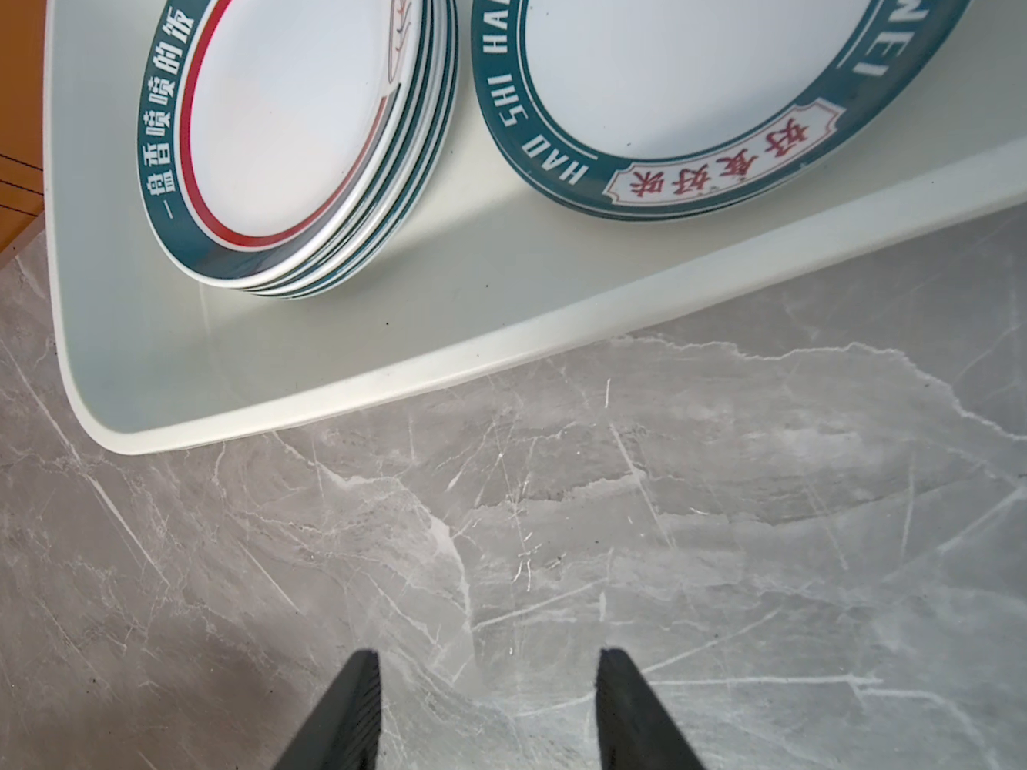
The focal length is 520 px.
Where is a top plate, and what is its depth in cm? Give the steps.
Location: (681, 62)
Edge pixels: (474, 76), (913, 76)
Size in the image = 913 - 474 = 439 px
Real size: about 15.8 cm
Depth = focal length * real size / size in the image = 520 * 15.8 / 439 = 18.7 cm
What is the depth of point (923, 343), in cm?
17.3
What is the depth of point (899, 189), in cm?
10.3
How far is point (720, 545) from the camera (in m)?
0.198
